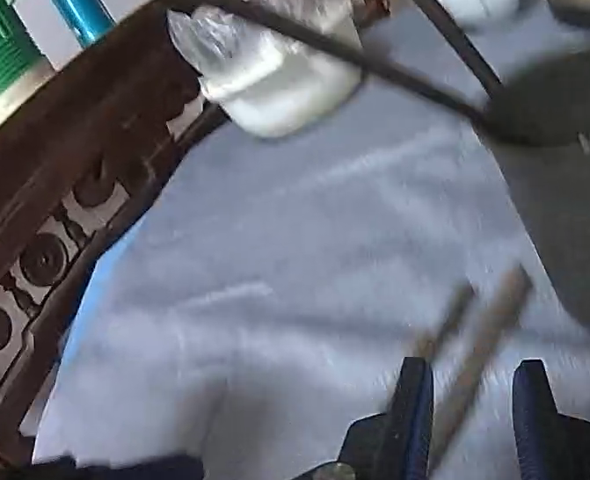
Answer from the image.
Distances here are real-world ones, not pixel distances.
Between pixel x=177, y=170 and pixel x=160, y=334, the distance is 310 millimeters.
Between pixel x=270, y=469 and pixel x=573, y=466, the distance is 208 millimeters.
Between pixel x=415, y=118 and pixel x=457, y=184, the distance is 118 millimeters.
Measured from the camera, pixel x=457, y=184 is 332 millimeters away.
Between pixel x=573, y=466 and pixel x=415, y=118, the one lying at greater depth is pixel x=415, y=118.
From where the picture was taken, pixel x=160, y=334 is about 416 millimeters away.
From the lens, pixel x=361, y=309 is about 301 millimeters away.
